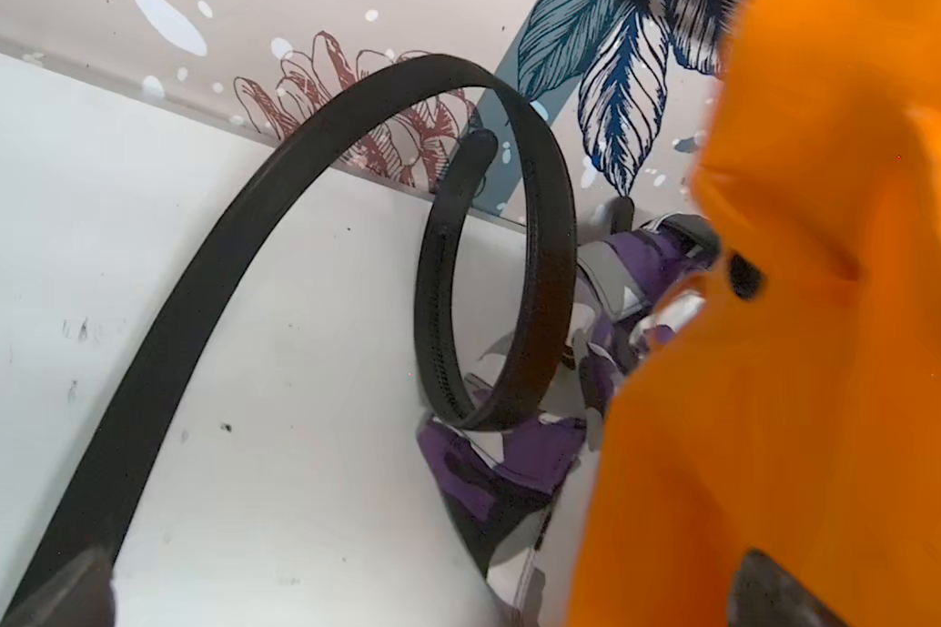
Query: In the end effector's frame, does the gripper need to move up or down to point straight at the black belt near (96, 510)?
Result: down
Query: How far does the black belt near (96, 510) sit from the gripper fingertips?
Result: 26.6 cm
